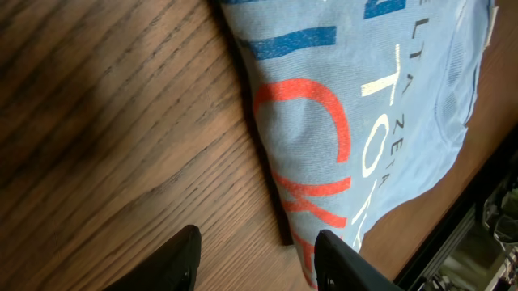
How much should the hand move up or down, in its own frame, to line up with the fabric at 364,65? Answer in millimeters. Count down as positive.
-53

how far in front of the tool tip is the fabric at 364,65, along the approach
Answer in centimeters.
5.3

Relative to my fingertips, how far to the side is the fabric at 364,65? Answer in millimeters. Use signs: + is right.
48

